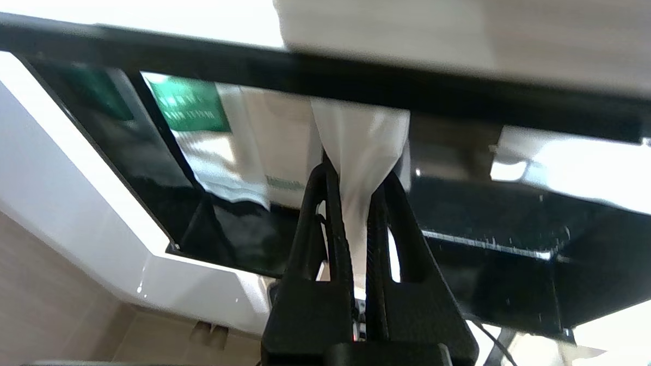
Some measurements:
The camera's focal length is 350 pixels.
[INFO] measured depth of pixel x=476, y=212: 6.8 in
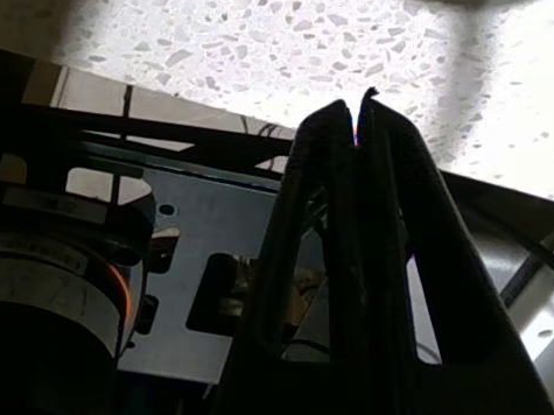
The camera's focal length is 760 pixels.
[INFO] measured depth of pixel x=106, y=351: 11.8 in
